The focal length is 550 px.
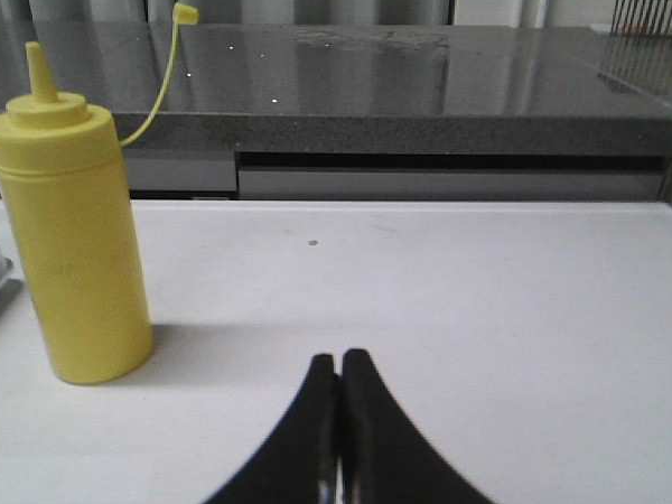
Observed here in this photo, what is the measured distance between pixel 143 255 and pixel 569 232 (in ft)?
1.30

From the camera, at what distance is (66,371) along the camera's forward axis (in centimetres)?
34.3

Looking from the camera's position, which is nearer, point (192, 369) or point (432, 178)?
point (192, 369)

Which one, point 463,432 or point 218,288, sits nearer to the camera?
point 463,432

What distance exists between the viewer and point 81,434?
315 millimetres

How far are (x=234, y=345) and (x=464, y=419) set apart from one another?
160 millimetres

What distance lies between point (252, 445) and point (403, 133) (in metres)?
0.34

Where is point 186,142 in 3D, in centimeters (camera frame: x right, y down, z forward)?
(-14.8, -10.8, 54.8)

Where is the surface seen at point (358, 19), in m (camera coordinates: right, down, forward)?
(0.046, -0.463, 1.098)

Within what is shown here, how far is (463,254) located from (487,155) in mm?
152

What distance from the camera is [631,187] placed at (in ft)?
1.96

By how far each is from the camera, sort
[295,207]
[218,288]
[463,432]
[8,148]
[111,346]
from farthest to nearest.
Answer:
[295,207] > [218,288] > [111,346] > [463,432] > [8,148]

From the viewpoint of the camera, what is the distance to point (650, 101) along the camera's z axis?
1.948 ft

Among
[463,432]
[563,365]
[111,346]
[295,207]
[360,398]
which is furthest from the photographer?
[295,207]

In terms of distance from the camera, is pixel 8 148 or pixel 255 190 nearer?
pixel 8 148

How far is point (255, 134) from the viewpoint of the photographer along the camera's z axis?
0.54 meters

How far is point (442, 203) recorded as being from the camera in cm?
58.9

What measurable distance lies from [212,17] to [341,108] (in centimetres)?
66.8

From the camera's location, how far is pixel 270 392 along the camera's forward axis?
34.6cm

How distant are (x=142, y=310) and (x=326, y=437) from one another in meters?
0.30

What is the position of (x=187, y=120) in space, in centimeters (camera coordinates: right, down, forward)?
(-14.4, -12.8, 53.7)

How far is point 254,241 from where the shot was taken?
1.681 ft

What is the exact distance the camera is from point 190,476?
293mm
